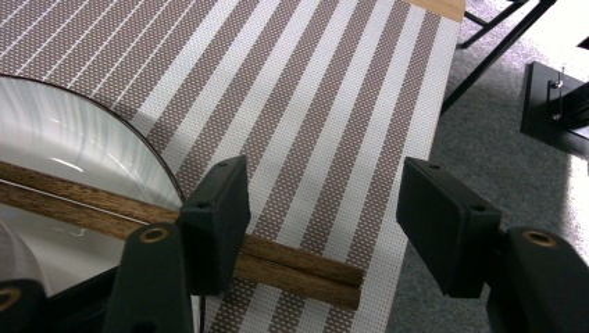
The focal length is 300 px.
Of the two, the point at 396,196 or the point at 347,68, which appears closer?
the point at 396,196

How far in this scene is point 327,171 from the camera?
155 mm

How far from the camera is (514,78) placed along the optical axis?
3.502 ft

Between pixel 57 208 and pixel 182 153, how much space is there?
0.054m

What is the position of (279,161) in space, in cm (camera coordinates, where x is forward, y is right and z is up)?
(15.3, -0.7, 0.3)

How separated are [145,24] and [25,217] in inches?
4.56

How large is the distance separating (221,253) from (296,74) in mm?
125

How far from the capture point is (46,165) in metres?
0.128

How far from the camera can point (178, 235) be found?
6.7cm

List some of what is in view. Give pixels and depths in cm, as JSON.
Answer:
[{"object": "striped placemat", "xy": [334, 104], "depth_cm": 17.0}, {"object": "chopsticks", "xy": [292, 271], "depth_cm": 9.9}]

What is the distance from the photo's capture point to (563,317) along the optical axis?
0.158ft

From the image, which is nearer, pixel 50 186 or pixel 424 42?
pixel 50 186

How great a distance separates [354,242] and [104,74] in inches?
6.06

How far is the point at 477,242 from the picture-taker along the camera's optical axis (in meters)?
0.071

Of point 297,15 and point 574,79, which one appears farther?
point 574,79

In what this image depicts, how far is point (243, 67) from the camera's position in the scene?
17.0 centimetres

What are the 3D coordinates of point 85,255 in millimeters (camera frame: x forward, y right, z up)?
(124, -86, -37)

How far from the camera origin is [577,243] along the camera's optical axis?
0.881 metres
